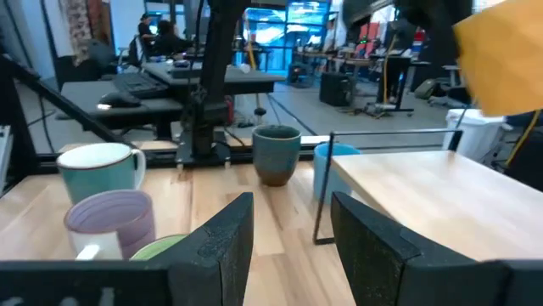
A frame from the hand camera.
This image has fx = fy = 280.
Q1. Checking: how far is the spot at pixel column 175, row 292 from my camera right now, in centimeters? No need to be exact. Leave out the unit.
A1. 4

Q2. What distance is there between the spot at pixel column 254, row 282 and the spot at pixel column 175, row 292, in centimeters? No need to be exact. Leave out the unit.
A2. 34

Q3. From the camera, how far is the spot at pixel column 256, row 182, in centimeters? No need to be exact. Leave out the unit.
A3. 59

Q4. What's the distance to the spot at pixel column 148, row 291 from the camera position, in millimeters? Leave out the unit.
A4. 36

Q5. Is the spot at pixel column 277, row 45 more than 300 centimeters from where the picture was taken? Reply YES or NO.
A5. YES.

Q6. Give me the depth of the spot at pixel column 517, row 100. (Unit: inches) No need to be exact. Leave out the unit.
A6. 10

